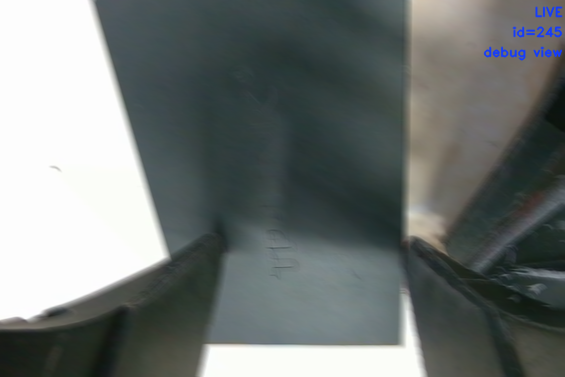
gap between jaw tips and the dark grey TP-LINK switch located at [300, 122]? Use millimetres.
50 mm
